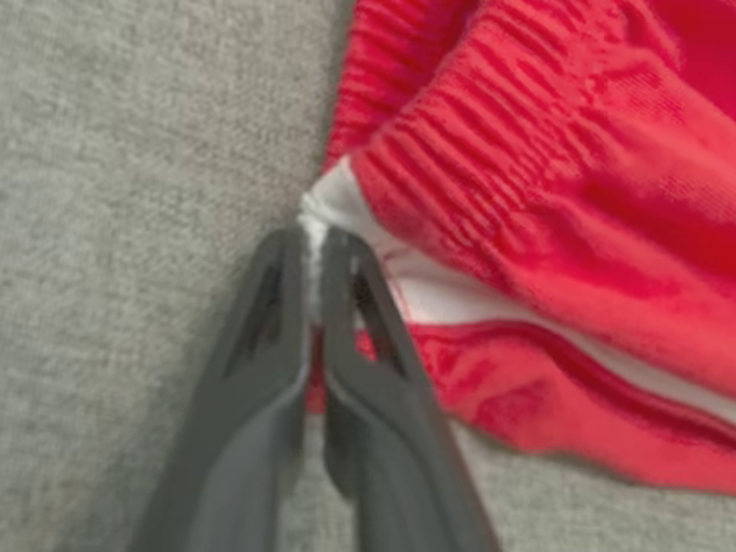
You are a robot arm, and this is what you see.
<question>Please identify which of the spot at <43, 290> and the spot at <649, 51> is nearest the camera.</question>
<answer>The spot at <43, 290>.</answer>
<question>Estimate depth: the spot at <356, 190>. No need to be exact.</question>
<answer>10 cm.</answer>
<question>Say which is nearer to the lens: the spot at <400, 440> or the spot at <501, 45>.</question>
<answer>The spot at <400, 440>.</answer>
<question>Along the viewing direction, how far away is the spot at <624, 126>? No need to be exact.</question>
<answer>11 cm.</answer>
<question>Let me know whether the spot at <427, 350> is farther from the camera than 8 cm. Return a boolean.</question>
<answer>True</answer>
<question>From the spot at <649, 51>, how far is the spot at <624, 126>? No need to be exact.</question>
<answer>2 cm.</answer>
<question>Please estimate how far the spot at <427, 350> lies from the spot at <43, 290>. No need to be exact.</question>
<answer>5 cm.</answer>
